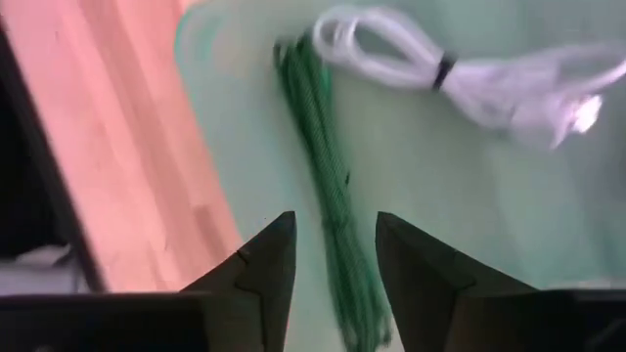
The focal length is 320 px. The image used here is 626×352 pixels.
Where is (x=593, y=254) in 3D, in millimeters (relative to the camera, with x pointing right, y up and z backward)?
(143, -41, -160)

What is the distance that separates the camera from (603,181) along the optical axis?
0.506ft

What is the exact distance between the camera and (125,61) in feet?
0.692

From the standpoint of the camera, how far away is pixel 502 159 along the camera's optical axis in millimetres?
164

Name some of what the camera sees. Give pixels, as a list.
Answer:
- white coiled cable (469, 66)
- green tie (328, 204)

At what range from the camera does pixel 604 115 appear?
0.149m

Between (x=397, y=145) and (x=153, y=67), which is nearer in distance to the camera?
(x=397, y=145)

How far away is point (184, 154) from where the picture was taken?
212 mm

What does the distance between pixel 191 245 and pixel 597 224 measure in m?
0.238

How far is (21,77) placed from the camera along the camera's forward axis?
0.758 feet

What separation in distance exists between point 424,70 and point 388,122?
0.106 feet

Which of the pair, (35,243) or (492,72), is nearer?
(492,72)

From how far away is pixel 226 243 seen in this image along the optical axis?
21.6 centimetres

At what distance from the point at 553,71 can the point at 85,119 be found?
285 mm

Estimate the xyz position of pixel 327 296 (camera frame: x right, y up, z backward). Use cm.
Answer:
(1.0, -7.8, -20.2)

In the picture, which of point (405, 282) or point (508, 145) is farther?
point (508, 145)

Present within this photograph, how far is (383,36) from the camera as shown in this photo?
0.546 feet

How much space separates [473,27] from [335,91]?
0.075 m
